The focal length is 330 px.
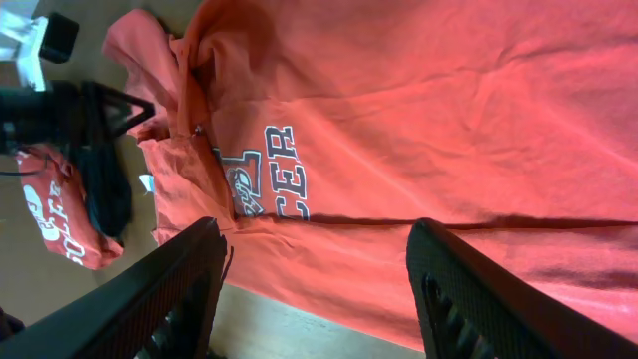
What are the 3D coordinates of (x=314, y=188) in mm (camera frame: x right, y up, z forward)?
(-5, -9, 326)

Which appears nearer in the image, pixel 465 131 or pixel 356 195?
pixel 465 131

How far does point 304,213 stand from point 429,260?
26.2cm

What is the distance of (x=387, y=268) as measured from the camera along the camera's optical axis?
0.288 meters

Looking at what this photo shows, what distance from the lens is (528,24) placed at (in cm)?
18.7

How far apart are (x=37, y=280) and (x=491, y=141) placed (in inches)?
49.88

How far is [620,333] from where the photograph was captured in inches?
7.29

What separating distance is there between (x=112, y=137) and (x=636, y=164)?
43.2cm

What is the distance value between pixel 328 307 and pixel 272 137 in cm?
19.4

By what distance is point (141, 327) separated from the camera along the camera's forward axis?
2.36 inches

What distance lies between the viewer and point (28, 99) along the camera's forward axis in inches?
12.32

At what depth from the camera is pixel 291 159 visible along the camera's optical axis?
0.333m

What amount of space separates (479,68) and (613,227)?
12.0 cm

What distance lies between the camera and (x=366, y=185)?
28.5cm

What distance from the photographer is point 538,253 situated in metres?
0.202

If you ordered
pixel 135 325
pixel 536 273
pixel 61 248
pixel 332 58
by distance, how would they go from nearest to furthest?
1. pixel 135 325
2. pixel 536 273
3. pixel 332 58
4. pixel 61 248

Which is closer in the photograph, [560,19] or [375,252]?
[560,19]

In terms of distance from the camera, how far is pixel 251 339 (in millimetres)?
480

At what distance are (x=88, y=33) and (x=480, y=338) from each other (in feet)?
2.419

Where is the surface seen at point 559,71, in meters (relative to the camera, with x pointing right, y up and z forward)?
(0.136, 0.061, 0.183)

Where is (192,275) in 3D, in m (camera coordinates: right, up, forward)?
(-0.031, -0.024, 0.079)

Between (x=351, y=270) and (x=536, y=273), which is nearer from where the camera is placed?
(x=536, y=273)

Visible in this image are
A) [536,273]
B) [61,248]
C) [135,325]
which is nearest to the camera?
[135,325]
